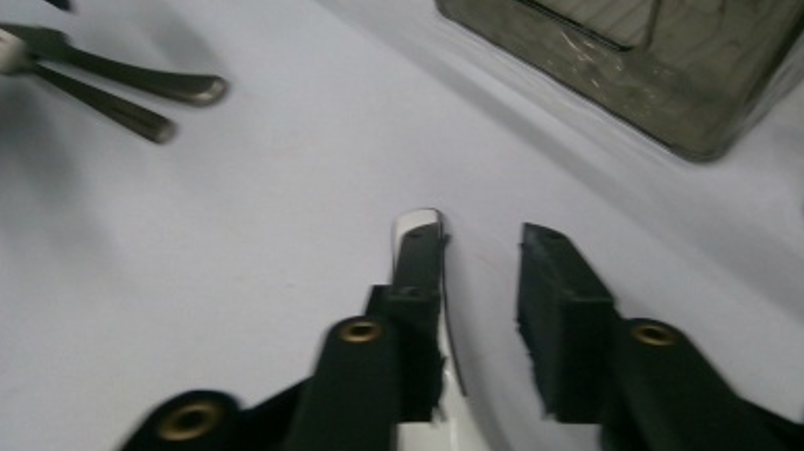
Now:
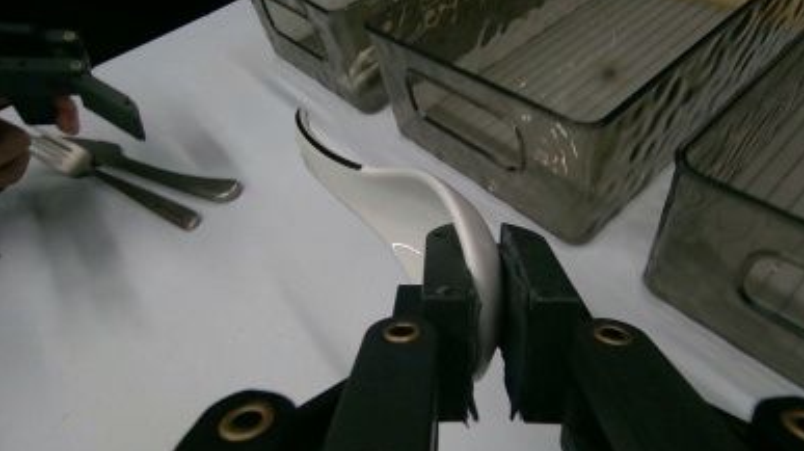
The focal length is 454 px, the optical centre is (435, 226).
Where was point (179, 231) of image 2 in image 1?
[149, 145]
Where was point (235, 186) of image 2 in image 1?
[217, 83]
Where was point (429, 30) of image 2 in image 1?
out of view
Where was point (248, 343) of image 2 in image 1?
[249, 296]
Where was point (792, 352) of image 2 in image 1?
out of view
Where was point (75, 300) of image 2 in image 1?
[23, 236]
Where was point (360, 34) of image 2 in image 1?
out of view
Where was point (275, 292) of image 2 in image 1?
[280, 226]
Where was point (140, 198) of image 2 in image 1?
[97, 103]
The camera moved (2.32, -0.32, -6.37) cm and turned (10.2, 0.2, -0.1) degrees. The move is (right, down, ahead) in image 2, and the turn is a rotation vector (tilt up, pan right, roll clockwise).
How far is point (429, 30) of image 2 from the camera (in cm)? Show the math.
Same point in image 1: out of view, so can't triangulate
Depth ≈ 28.1 cm
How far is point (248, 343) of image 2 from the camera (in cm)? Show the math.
Same point in image 1: (249, 296)
Lens distortion: small
Without the rotation = (249, 296) rotated by (-10.2, -0.2, 0.1) degrees = (239, 382)
Disparity in y = 382 - 343 = 39 px
Pixels from centre = 382 - 226 = 156 px
Depth = (focal length × move down - pixels from centre × move ahead) / disparity = (454 × (-0.32) - 156 × (-6.37)) / 39 = (-145.28 - (-993.72)) / 39 = 848.44 / 39 = 21.8 cm
